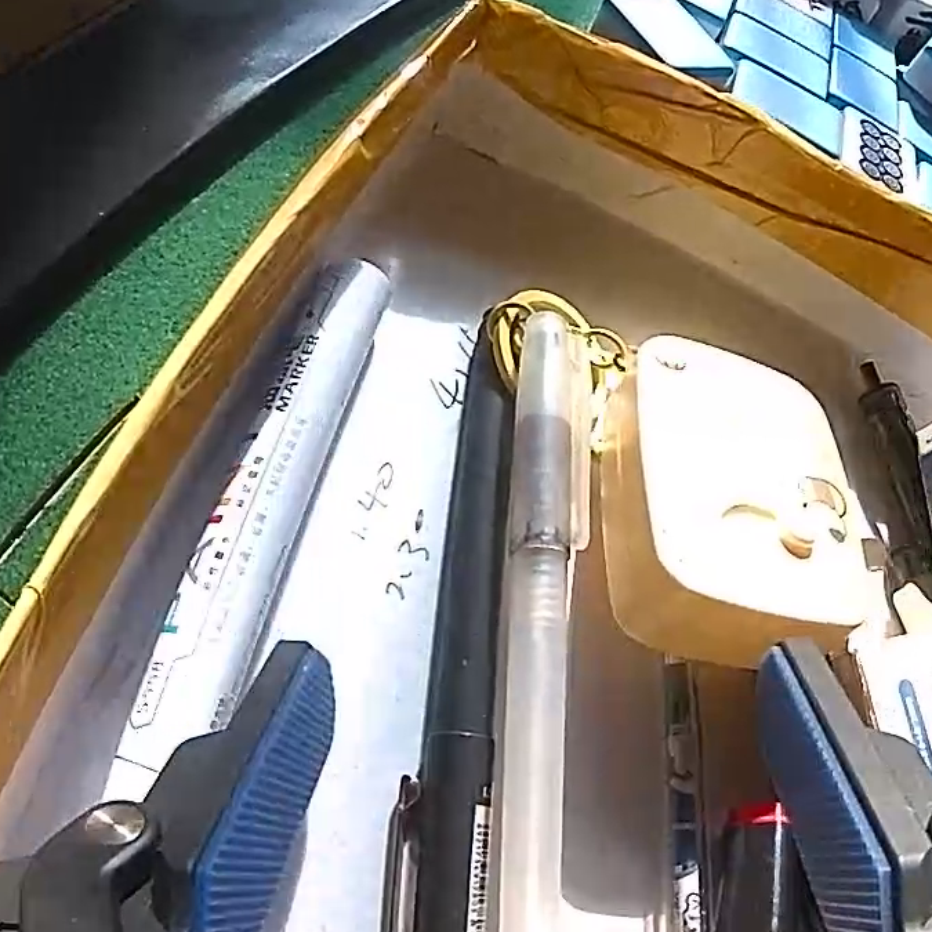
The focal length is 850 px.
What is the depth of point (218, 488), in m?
0.14
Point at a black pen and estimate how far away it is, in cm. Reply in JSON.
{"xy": [464, 634], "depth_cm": 13.7}
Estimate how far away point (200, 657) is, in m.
0.12
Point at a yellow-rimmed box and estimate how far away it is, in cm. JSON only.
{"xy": [655, 109], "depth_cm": 18.8}
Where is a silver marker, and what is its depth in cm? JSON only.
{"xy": [254, 523], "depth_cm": 13.0}
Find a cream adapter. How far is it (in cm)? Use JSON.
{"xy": [738, 510], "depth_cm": 14.4}
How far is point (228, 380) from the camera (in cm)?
13.9
